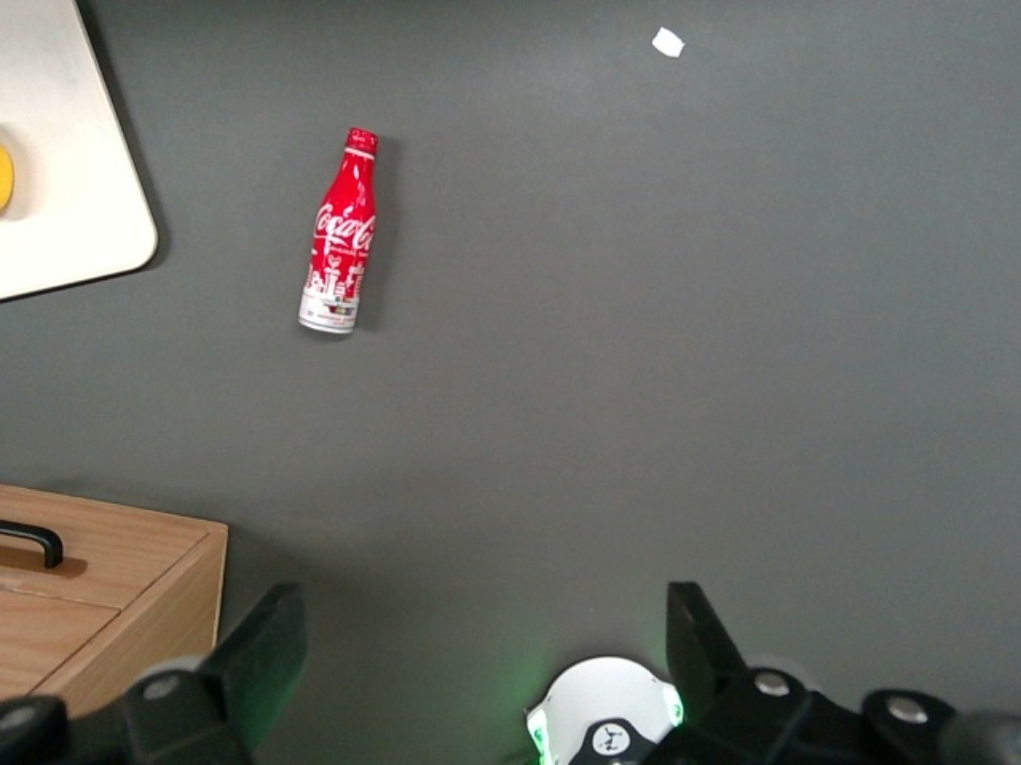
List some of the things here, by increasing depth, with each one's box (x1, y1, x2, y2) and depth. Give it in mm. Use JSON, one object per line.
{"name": "wooden drawer box", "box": [0, 484, 227, 716], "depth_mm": 538}
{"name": "red coca-cola bottle", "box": [298, 128, 378, 333], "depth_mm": 564}
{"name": "white paper scrap", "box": [652, 27, 686, 57], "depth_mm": 579}
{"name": "white tray", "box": [0, 0, 156, 300], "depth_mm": 592}

